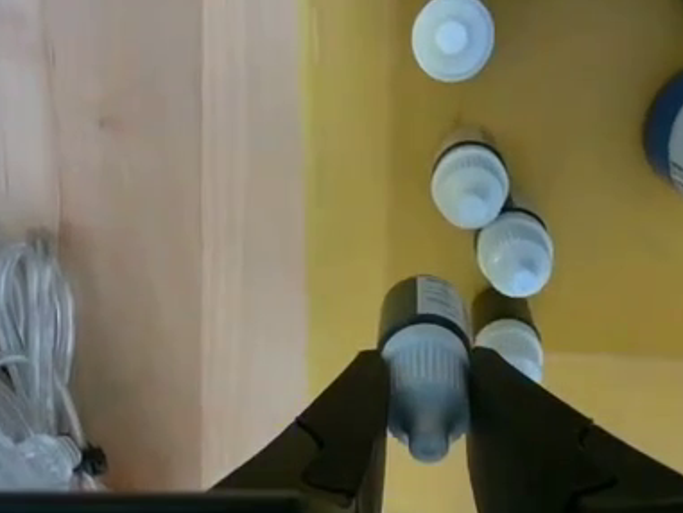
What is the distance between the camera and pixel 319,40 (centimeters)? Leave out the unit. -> 16.2
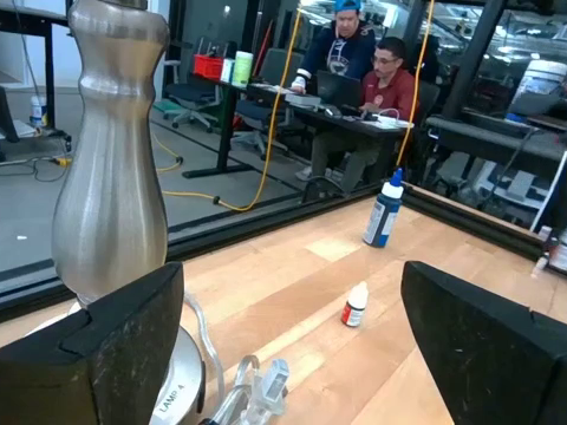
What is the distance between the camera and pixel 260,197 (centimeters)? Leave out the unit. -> 269.8
